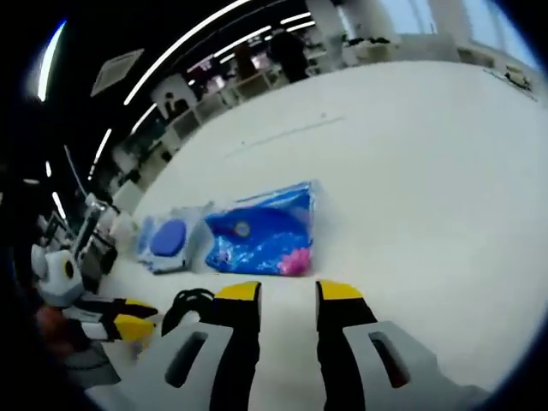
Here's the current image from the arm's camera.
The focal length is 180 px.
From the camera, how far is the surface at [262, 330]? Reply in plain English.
Depth: 0.125 m.
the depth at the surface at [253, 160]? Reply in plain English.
Maybe 0.335 m.
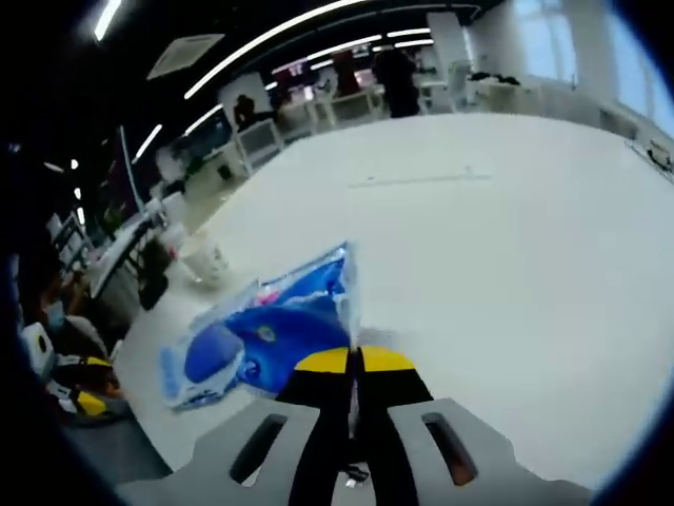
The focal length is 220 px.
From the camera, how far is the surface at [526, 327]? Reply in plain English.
Depth: 0.147 m.
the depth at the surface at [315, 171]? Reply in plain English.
Maybe 0.579 m.
